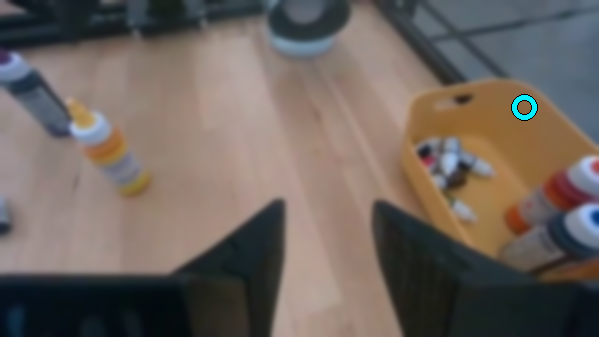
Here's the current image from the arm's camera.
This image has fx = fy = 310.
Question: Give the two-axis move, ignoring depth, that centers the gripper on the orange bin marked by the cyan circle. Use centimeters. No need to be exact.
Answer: right 23, then up 0

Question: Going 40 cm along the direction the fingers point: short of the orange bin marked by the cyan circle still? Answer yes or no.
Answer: No

